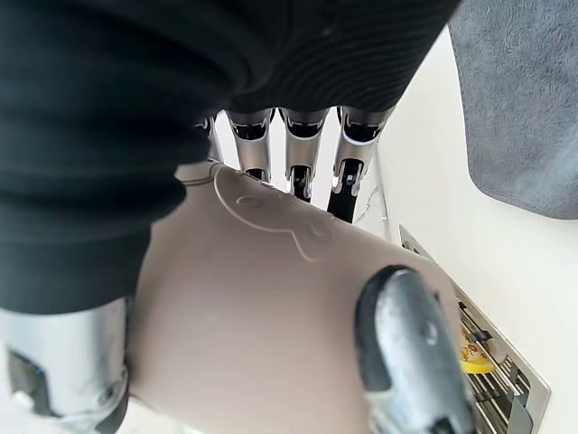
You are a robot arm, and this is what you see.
The spot at (538,92) appears at a camera distance of 22.4 centimeters.
The spot at (382,285) sits 8.8 centimeters from the camera.
From where the picture was taken, the spot at (550,169) is about 23.4 centimeters away.
The spot at (460,94) is at a depth of 32.0 centimeters.
Looking through the camera, the spot at (348,380) is about 8.6 centimeters away.
The distance between the camera and the spot at (196,382) comes out to 8.5 centimeters.
